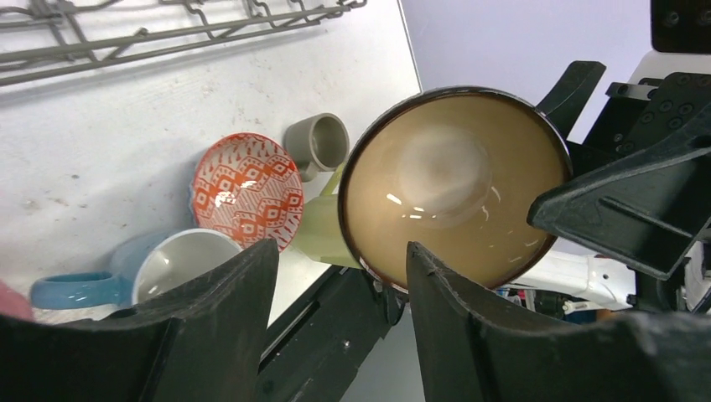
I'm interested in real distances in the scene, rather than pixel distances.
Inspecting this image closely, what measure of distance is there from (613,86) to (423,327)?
0.734 feet

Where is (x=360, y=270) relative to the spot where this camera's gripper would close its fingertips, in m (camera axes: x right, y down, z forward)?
(0.016, 0.079, 0.383)

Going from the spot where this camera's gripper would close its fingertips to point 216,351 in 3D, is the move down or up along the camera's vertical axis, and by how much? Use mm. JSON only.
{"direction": "down", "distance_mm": 18}

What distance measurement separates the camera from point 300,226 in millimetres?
407

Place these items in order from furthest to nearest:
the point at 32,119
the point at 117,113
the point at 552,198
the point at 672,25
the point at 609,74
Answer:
the point at 609,74 → the point at 117,113 → the point at 32,119 → the point at 672,25 → the point at 552,198

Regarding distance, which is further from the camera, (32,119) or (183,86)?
(183,86)

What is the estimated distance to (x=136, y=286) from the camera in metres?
0.208

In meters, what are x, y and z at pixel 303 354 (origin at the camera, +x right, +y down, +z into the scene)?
(-0.062, 0.183, 0.442)

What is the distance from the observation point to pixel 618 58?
0.567 metres

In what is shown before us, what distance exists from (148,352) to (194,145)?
1.050 feet

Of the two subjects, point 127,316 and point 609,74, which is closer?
point 127,316

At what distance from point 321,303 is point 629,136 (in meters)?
0.373

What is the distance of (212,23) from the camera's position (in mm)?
362

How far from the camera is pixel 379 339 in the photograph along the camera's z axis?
1.861 feet

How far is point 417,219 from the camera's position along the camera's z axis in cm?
20.2

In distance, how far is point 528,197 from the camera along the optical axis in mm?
182

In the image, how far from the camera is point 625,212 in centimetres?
17.3

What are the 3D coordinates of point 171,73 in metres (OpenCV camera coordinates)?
(-0.166, -0.120, 0.327)

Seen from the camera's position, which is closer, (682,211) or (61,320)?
(682,211)

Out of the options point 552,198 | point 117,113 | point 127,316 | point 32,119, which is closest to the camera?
point 127,316

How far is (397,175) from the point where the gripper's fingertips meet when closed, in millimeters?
59

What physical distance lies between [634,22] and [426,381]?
67.1 cm

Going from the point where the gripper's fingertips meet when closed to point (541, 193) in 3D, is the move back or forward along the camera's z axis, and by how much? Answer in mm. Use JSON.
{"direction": "forward", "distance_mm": 28}

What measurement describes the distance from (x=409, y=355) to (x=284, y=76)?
1.619ft

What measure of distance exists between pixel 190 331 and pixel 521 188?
165mm

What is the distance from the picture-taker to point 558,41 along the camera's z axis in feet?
1.965

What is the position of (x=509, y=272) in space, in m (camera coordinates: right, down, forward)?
(0.081, 0.035, 0.188)
